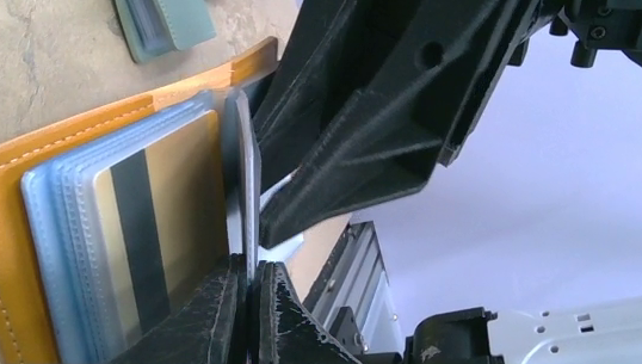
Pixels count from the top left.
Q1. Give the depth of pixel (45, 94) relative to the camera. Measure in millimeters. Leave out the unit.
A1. 222

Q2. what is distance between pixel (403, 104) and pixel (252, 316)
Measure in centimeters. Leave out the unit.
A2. 10

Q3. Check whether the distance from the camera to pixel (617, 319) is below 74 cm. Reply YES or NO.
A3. YES

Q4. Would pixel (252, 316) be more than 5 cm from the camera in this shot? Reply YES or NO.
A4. YES

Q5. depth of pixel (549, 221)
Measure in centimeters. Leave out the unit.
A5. 66

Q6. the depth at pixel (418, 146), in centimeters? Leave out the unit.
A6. 20

